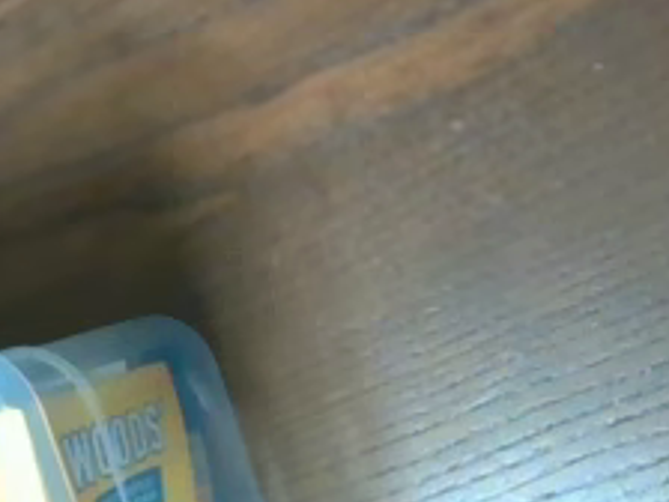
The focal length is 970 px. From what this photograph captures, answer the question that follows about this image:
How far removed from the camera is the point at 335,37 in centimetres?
24.8

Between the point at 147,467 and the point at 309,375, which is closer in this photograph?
the point at 147,467

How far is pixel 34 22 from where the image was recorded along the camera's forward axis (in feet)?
0.906

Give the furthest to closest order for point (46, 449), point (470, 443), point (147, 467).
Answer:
point (470, 443), point (147, 467), point (46, 449)

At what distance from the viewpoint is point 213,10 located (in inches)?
10.16

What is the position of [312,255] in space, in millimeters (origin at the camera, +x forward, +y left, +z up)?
(258, 6, -1)

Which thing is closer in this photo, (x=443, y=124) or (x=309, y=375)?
(x=443, y=124)

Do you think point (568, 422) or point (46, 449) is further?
point (568, 422)

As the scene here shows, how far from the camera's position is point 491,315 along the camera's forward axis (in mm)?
244

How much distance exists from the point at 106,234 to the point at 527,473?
132 mm

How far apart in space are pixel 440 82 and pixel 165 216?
0.085 meters

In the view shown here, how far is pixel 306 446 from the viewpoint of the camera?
0.265m

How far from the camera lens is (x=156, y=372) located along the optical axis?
238 millimetres

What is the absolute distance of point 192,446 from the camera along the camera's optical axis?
0.247 meters

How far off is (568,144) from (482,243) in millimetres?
32

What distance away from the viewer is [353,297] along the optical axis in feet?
0.838

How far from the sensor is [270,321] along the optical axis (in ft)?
0.866

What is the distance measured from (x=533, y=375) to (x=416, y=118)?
0.070 meters

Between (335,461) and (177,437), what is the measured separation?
46 millimetres

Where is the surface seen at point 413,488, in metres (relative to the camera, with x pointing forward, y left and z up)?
(0.257, -0.021, -0.061)

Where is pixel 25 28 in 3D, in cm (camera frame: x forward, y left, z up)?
(27.8, 8.9, 6.4)

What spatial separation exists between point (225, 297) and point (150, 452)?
0.054 m

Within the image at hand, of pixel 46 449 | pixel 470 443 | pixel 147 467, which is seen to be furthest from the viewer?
pixel 470 443
